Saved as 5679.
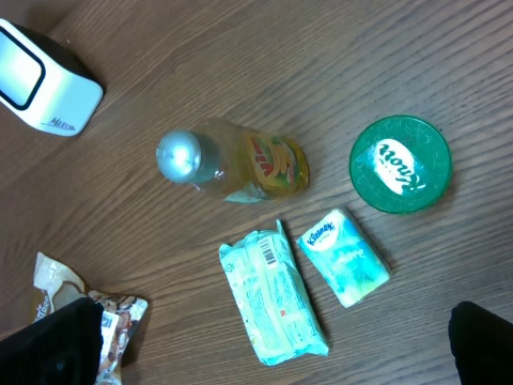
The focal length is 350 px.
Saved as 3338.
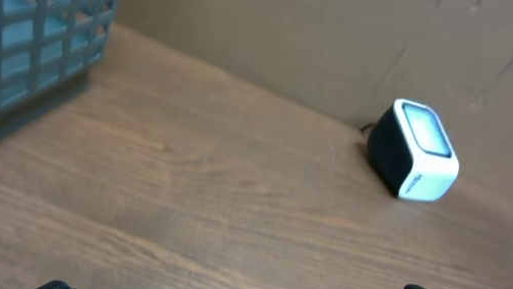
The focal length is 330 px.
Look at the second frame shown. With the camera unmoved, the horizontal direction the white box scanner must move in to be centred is left.
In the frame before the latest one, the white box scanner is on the left.
